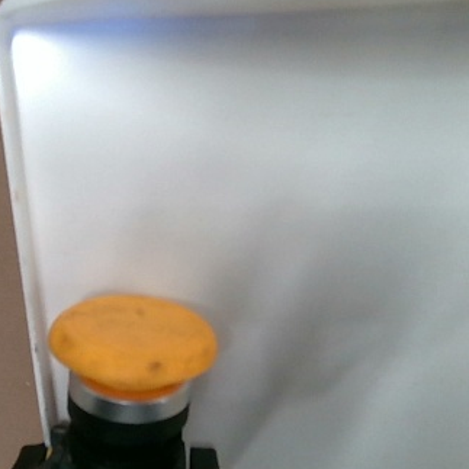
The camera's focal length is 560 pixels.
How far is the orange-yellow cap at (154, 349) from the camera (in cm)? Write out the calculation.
Actual size ≈ 4.0 cm
Opposite edges: (49, 337), (213, 357)
Apparent size = sqrt((213 - 49)^2 + (357 - 337)^2) = 165 px
Depth = focal length * actual size / apparent size = 560 * 4.0 / 165 = 13.6 cm
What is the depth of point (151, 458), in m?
0.14
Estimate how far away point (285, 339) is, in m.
0.17
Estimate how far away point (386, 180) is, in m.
0.15
